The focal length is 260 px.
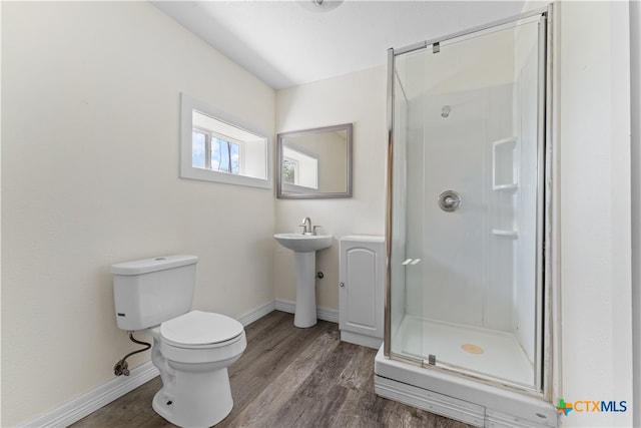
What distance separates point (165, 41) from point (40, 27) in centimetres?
66

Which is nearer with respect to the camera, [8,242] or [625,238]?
[625,238]

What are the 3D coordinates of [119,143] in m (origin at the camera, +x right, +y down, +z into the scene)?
(-1.14, -0.40, 1.49)

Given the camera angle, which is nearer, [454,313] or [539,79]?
[539,79]

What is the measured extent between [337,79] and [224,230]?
5.68 ft

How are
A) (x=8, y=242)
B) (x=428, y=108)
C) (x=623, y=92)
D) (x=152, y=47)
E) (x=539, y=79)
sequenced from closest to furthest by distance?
1. (x=623, y=92)
2. (x=8, y=242)
3. (x=539, y=79)
4. (x=152, y=47)
5. (x=428, y=108)

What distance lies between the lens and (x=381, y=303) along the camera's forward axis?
6.58ft

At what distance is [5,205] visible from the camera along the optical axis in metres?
1.10

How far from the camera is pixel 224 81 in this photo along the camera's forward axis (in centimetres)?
218

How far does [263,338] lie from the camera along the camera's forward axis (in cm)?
215

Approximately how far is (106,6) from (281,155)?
5.27 feet

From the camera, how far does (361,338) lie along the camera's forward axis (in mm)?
2074

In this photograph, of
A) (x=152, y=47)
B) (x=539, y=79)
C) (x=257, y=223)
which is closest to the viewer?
(x=539, y=79)

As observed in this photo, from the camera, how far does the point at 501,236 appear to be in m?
1.93

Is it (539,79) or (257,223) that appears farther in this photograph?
(257,223)

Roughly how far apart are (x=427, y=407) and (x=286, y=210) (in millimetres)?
1931

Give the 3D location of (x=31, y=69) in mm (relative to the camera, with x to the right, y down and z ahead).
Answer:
(-1293, -645, 1176)

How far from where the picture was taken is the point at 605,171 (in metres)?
0.86

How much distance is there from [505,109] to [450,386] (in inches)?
72.2

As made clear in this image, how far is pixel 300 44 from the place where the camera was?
2.04m

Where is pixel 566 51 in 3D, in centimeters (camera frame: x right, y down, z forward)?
(107, -71, 115)

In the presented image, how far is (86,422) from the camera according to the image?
1290 mm

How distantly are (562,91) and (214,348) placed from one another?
6.45 ft
